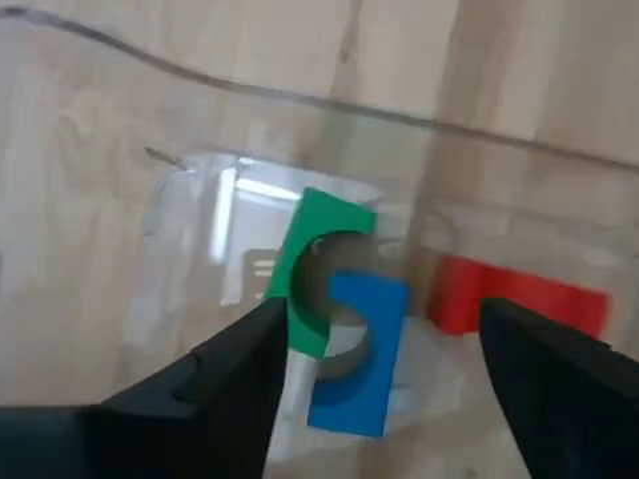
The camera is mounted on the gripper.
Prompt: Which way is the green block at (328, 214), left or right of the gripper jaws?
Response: left

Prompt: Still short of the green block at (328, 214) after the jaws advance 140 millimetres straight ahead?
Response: no

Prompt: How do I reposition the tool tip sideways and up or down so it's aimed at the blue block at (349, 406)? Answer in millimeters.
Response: left: 6 / down: 63

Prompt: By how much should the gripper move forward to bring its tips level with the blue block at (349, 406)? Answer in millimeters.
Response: 42

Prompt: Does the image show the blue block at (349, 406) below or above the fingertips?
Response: below

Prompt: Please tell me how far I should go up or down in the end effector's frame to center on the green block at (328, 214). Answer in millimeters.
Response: up: 10

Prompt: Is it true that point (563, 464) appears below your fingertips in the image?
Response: yes

